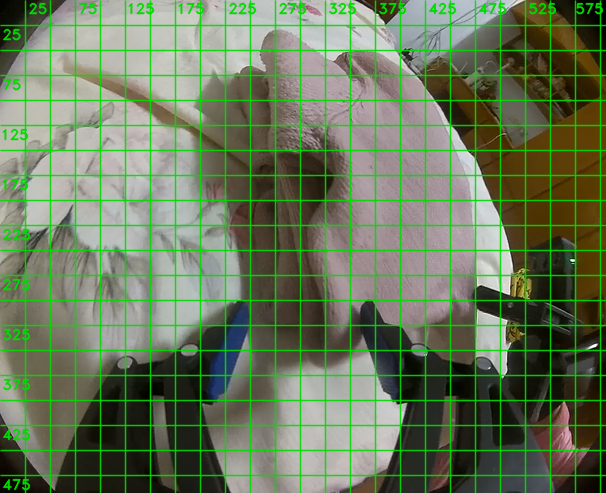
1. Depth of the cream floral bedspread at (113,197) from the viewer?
It's 9.2 centimetres away.
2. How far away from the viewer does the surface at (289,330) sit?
The depth is 13.0 centimetres.
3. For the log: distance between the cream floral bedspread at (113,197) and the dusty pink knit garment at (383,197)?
I get 16.1 centimetres.
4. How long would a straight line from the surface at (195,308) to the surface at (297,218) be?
About 7.0 centimetres.
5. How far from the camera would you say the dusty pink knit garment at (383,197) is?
The depth is 14.1 centimetres.
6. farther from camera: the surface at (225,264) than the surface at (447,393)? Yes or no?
Yes
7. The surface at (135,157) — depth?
Depth: 10.5 centimetres.
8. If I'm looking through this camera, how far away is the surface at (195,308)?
It's about 10.4 centimetres away.
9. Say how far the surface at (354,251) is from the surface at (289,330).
Around 5.9 centimetres, point to point.
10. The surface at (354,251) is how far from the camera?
The depth is 12.3 centimetres.
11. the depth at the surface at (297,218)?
The depth is 12.2 centimetres.
